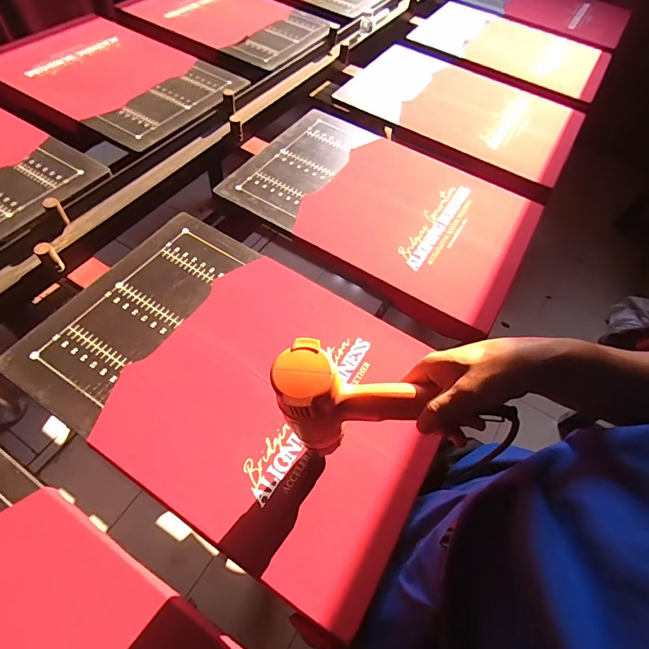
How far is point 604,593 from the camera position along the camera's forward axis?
25.0cm

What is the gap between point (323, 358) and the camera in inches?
14.65

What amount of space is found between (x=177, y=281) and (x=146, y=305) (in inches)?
2.78

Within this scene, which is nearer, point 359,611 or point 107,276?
point 359,611

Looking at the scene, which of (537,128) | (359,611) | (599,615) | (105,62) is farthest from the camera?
(537,128)

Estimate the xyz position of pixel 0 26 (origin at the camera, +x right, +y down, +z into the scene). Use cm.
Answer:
(-128.5, -118.4, 151.8)

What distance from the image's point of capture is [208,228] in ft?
2.51

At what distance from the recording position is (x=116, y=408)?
0.55 meters

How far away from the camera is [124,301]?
0.65 m

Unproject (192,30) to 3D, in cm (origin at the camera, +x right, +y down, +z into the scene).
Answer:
(-41.7, -93.0, 123.0)

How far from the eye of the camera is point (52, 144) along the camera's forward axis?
87.8 centimetres

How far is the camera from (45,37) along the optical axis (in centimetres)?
116.7

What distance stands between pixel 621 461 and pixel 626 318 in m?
1.82

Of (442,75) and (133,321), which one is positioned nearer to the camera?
(133,321)

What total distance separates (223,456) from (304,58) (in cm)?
111.3

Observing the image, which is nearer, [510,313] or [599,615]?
[599,615]

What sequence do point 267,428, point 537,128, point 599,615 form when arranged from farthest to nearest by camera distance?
point 537,128 > point 267,428 > point 599,615

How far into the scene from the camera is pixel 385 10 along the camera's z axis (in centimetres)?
139.9

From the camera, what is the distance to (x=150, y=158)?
876 millimetres

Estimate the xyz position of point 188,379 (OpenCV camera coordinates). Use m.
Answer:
(-0.201, 0.081, 0.590)

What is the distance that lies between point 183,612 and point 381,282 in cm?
56.0

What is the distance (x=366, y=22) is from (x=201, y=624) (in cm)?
159.5

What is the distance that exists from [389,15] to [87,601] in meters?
1.78
